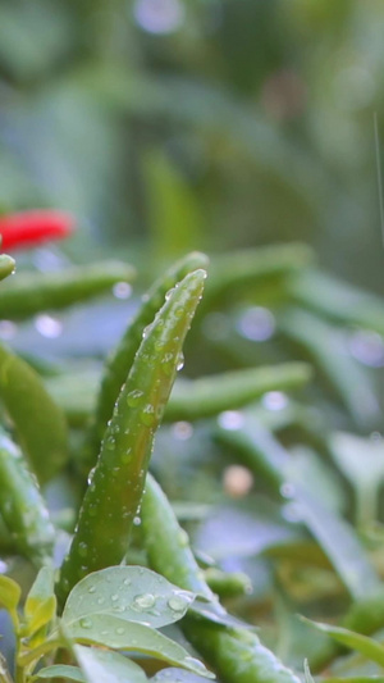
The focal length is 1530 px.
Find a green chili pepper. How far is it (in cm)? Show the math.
Position in the image: (129, 440)
Edge pixels: (63, 596), (196, 271)
Size in pixels = √((196 − 63)² + (596 − 271)²) = 351 px
Real size ≈ 5.2 cm
Distance = focal length × real size ÷ size in pixels = 1530 × 5.2 ÷ 351 = 22.7 cm
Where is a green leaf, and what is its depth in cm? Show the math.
Position in the image: (132, 640)
Edge pixels: (67, 624), (210, 674)
Size in pixels = √((210 − 67)² + (674 − 624)²) = 151 px
Real size ≈ 2.1 cm
Distance = focal length × real size ÷ size in pixels = 1530 × 2.1 ÷ 151 = 21.3 cm
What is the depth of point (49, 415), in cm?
29.4
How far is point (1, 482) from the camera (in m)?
0.256
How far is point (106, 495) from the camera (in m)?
0.231
